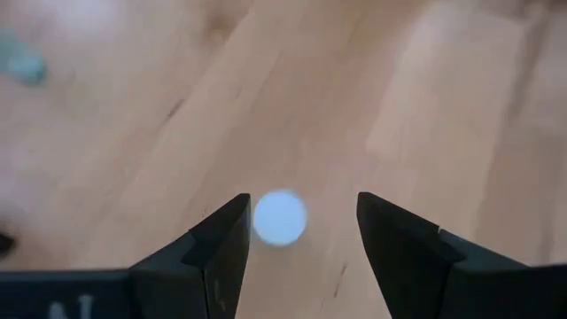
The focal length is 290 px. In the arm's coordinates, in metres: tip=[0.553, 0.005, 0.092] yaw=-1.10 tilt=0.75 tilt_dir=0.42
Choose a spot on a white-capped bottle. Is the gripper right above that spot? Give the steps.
White-capped bottle: pixel (279, 217)
Going straight down, the gripper lands at: (300, 223)
Error right in the picture ≈ -0.010 m
Error up in the picture ≈ 0.003 m
Picture right, in the arm's axes = (cos(yaw), sin(yaw)) = (cos(-1.10), sin(-1.10)) = (0.454, -0.891)
Picture up, in the arm's axes = (-sin(yaw), cos(yaw)) = (0.891, 0.454)
Move = error right × picture right + error up × picture up = -0.010 × (0.454, -0.891) + 0.003 × (0.891, 0.454) = (-0.002, 0.010) m
Goal = tip + move = (0.553, 0.005) + (-0.002, 0.010) = (0.551, 0.015) m
Distance to move = √((-0.002)² + 0.010²) = 0.010 m
Lined up (within 0.02 m)? 0.010 < 0.02, so yes
